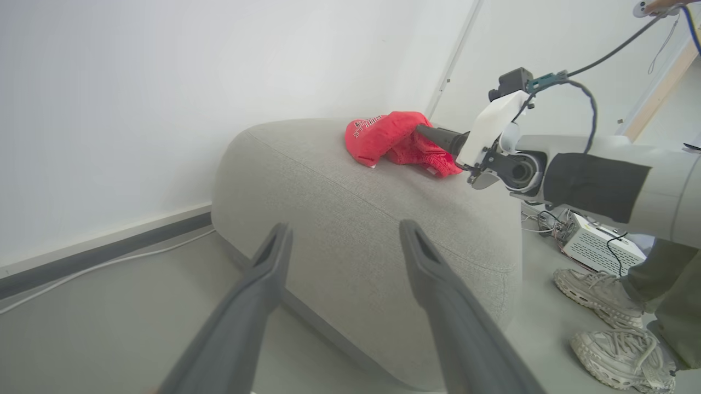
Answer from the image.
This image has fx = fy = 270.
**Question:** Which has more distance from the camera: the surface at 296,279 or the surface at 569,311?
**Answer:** surface at 569,311

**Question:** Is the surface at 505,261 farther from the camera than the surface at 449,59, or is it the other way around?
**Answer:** surface at 449,59

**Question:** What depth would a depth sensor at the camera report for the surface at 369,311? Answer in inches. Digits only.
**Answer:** 15.9

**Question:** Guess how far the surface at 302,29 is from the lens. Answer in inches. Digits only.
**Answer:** 25.8

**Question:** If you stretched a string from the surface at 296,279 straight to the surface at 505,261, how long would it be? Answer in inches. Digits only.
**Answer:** 13.0

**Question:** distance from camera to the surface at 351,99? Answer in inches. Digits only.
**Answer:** 40.1

